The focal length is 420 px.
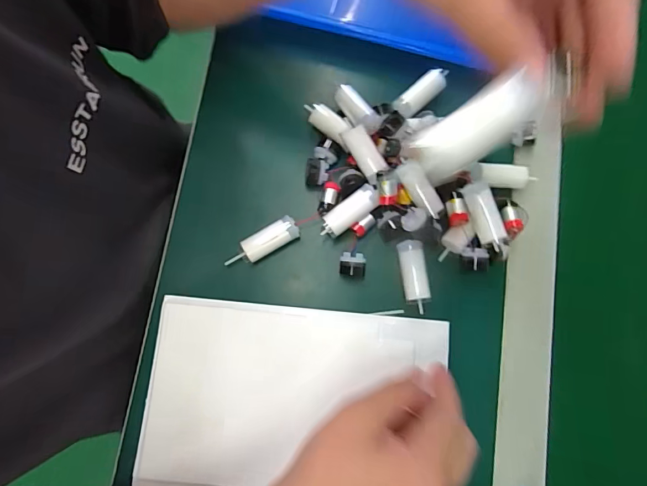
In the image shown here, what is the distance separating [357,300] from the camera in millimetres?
353

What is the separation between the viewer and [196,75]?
0.486 m

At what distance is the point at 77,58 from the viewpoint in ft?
0.827

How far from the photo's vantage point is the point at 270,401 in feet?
1.082

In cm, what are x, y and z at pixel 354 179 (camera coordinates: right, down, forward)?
(2.6, -5.4, 35.4)

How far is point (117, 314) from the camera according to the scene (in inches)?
12.21

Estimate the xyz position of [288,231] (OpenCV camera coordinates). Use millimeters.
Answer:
(-29, -9, 346)

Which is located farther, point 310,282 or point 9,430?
point 310,282

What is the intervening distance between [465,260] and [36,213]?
0.969ft

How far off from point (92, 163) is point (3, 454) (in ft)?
0.583

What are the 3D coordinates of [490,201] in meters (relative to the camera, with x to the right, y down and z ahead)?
(0.132, -0.033, 0.329)

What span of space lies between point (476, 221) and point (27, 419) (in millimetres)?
336

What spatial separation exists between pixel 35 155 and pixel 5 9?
0.066 m

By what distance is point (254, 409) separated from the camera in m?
0.330

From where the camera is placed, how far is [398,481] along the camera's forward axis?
22.1 centimetres

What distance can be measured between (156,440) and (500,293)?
310mm

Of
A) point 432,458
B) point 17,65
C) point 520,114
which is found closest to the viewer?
point 520,114

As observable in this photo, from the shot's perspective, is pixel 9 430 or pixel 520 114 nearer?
pixel 520 114

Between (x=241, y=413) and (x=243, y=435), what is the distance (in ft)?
0.053

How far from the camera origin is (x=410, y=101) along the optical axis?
36.7 centimetres

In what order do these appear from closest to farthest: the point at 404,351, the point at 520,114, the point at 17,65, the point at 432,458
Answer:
the point at 520,114 → the point at 17,65 → the point at 432,458 → the point at 404,351

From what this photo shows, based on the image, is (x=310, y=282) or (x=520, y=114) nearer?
(x=520, y=114)

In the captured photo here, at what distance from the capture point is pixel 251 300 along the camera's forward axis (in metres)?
0.352
